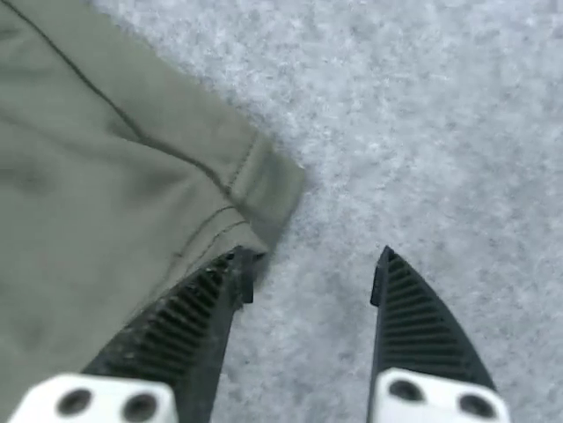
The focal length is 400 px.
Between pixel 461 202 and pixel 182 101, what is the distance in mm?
120

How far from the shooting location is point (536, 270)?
0.589 feet

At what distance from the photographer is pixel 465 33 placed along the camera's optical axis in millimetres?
153

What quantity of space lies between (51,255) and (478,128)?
0.176m

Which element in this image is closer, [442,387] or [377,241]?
[442,387]

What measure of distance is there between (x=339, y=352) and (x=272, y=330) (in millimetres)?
32

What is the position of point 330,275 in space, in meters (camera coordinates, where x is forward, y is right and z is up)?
(0.170, 0.023, -0.029)

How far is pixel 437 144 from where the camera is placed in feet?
0.530

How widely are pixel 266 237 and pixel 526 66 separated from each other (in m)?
0.123

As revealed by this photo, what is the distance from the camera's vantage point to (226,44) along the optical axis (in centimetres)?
14.6

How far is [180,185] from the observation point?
153mm

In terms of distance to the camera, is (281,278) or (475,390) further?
(281,278)

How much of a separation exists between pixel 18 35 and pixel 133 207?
7.1cm

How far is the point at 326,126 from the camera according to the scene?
155 millimetres

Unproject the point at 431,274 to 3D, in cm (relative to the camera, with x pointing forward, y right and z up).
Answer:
(17.5, 6.8, -3.0)

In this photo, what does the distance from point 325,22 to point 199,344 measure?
119mm

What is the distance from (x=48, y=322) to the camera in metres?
0.161

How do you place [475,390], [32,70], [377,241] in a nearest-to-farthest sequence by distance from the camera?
[475,390] → [32,70] → [377,241]

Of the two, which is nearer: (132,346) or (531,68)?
(132,346)

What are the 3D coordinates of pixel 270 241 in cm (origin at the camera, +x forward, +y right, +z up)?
(16.4, -0.2, -1.5)

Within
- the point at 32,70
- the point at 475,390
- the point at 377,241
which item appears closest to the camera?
the point at 475,390

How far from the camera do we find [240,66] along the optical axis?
14.8cm

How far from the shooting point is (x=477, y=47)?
6.07 inches
